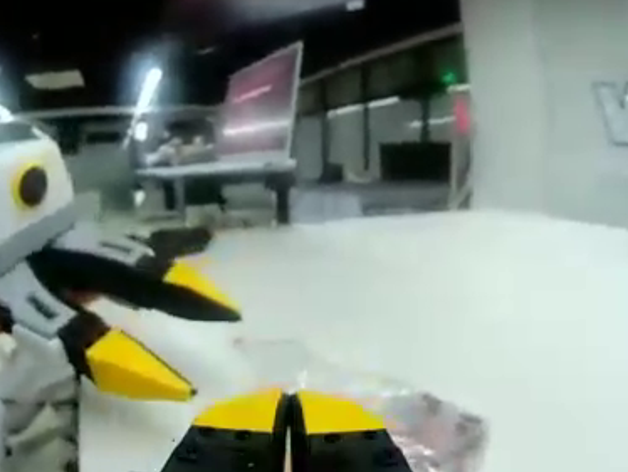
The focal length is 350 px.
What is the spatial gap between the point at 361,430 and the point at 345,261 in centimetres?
39.1

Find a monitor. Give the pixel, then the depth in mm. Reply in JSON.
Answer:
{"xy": [256, 88], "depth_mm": 767}

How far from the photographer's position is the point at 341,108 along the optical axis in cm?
426.5

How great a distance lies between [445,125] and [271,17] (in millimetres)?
3059

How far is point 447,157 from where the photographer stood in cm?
288.8

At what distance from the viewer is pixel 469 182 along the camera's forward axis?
2.701 metres

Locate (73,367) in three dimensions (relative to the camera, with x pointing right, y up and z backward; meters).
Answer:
(-0.115, -0.066, -0.135)

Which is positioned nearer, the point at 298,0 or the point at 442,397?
the point at 442,397

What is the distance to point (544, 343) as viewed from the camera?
0.741 ft

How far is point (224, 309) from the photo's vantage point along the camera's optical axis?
17.8 centimetres

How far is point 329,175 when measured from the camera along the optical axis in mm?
2751

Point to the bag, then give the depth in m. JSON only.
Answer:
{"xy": [415, 425], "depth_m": 0.154}

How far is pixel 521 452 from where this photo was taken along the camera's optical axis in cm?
12.3

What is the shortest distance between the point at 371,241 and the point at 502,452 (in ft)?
1.626

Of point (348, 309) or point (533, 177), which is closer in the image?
point (348, 309)

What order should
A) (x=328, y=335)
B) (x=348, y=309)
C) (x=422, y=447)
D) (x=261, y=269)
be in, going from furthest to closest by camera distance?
(x=261, y=269) > (x=348, y=309) > (x=328, y=335) > (x=422, y=447)

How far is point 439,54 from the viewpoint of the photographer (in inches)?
126.20

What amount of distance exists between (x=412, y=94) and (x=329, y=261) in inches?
139.94

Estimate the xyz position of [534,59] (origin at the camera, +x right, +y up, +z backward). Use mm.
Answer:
(1717, 1306, -2075)
